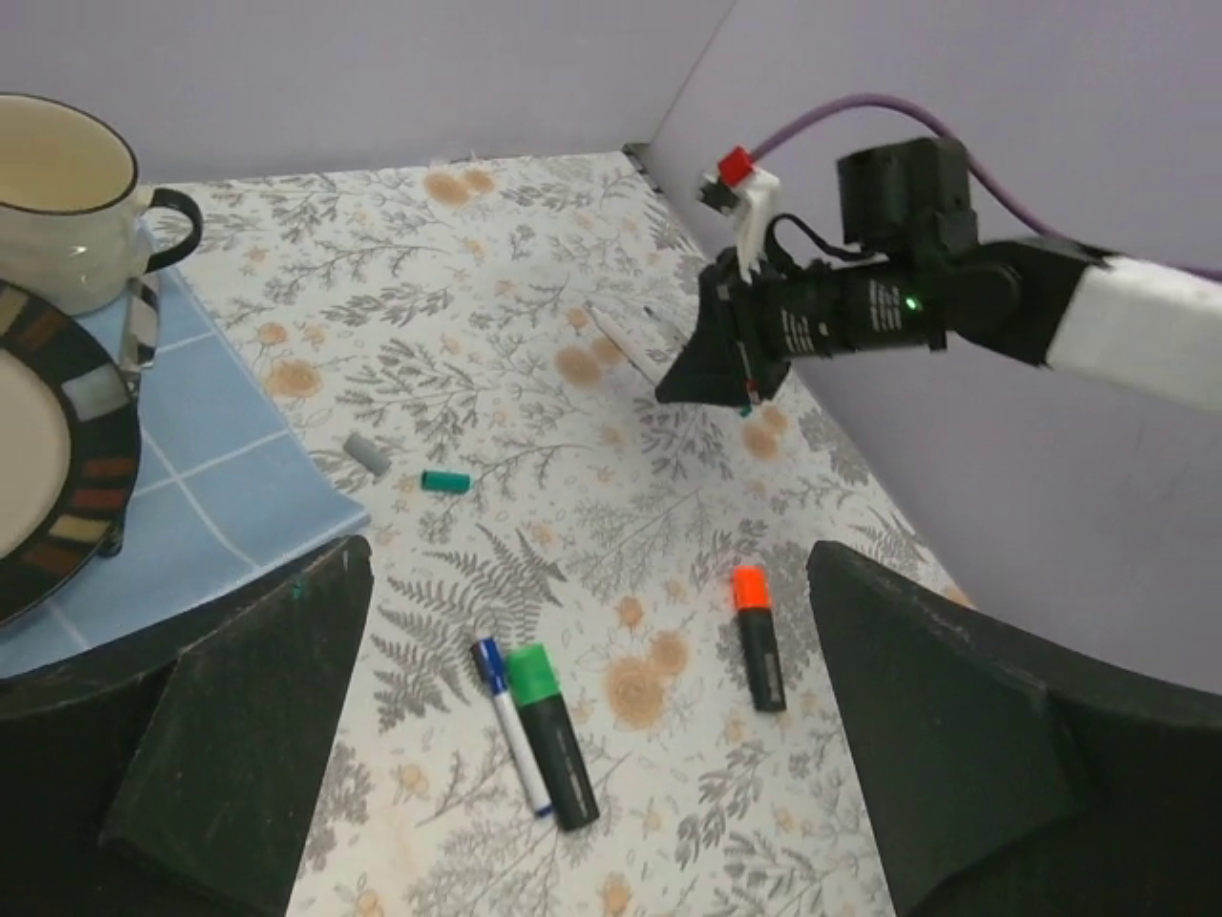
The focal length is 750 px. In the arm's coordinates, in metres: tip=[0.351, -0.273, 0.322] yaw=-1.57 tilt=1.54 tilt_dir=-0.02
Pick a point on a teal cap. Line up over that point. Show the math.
Teal cap: pixel (443, 480)
Where the gripper would land: (304, 833)
Error right in the picture ≈ 0.038 m
Error up in the picture ≈ 0.214 m
Picture right, in the arm's axes = (cos(yaw), sin(yaw)) = (cos(-1.57), sin(-1.57)) = (0.001, -1.000)
Picture up, in the arm's axes = (-sin(yaw), cos(yaw)) = (1.000, 0.001)
Move = error right · picture right + error up · picture up = 0.038 · (0.001, -1.000) + 0.214 · (1.000, 0.001) = (0.214, -0.038) m
New position = tip + move = (0.351, -0.273) + (0.214, -0.038) = (0.565, -0.311) m
Length of the move = √(0.214² + (-0.038)²) = 0.217 m
Lined up already (within 0.02 m)? 0.217 ≥ 0.02, so no
